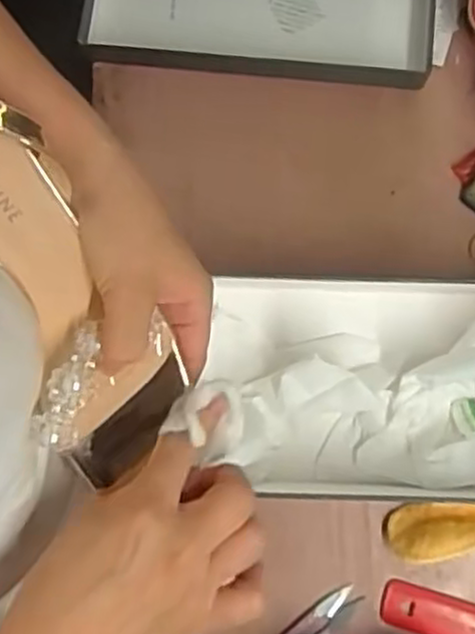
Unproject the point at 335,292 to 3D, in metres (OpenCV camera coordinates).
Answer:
(0.083, -0.024, 0.609)

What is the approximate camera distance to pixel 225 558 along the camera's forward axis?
0.370 metres

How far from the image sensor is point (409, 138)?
24.32 inches

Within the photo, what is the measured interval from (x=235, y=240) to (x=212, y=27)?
20.5cm

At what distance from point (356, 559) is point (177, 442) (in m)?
0.276

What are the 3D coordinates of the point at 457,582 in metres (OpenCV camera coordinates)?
(0.171, 0.199, 0.591)

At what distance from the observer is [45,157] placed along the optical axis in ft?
1.132

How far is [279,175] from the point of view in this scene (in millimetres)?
603

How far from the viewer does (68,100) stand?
0.357 meters

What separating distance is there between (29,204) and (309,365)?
0.890ft

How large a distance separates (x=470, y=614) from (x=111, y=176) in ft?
1.447

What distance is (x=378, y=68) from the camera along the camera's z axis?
58.3 centimetres

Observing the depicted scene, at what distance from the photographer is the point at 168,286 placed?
0.377 meters

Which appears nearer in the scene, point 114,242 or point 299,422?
point 114,242

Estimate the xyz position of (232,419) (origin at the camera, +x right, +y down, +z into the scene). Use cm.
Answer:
(-0.2, 5.3, 41.1)

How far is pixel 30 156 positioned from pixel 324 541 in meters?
0.388

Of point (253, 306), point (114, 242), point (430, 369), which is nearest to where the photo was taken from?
point (114, 242)

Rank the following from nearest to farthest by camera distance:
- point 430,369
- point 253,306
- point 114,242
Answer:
point 114,242 < point 430,369 < point 253,306

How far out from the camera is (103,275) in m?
0.363

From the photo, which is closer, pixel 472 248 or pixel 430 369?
pixel 430 369

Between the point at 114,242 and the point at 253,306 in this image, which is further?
the point at 253,306

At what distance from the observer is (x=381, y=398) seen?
1.849 ft

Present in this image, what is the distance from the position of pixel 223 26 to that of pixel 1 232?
0.369 metres
